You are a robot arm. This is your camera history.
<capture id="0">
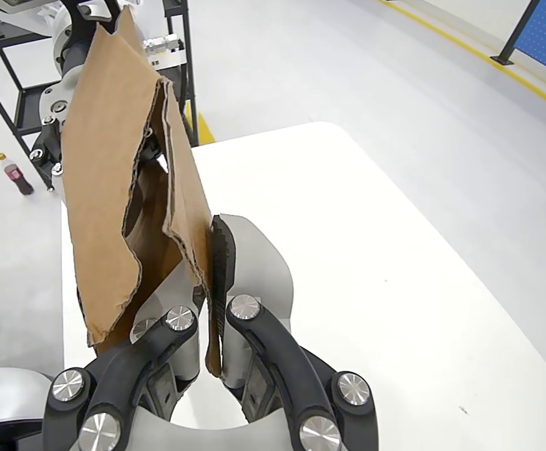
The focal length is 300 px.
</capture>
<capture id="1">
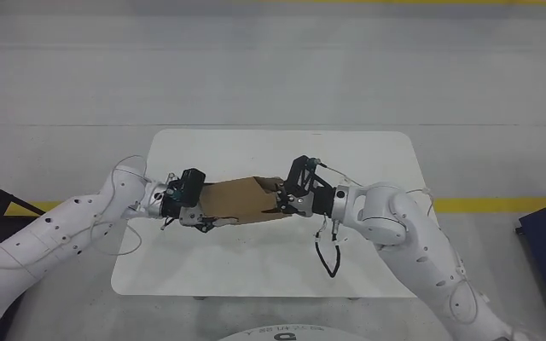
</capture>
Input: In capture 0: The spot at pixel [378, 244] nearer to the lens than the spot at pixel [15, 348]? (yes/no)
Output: yes
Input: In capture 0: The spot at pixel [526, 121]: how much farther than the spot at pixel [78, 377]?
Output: The depth of the spot at pixel [526, 121] minus the depth of the spot at pixel [78, 377] comes out to 199.7 cm.
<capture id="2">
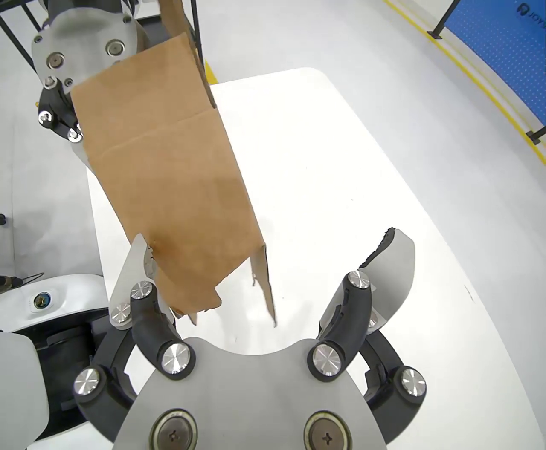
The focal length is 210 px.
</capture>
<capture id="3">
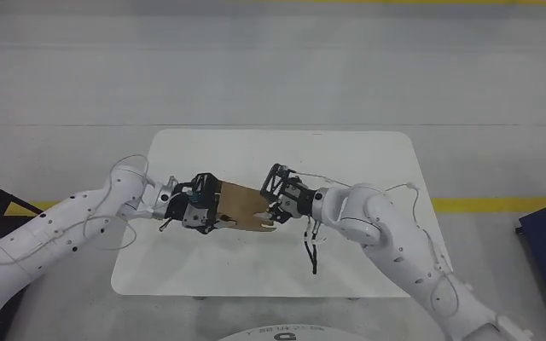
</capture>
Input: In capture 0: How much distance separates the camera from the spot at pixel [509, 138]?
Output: From where the picture was taken, the spot at pixel [509, 138] is about 194.3 cm away.
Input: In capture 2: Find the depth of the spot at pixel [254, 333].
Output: The z-distance from the camera to the spot at pixel [254, 333] is 31.3 cm.
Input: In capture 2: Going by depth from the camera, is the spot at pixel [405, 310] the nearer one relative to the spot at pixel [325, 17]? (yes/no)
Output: yes
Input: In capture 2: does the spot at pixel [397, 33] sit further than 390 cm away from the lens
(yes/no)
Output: no
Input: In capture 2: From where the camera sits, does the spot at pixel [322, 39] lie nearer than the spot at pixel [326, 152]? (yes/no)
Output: no
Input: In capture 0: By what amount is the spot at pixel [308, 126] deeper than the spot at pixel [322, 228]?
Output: Along the optical axis, the spot at pixel [308, 126] is offset behind the spot at pixel [322, 228] by 16.1 cm.
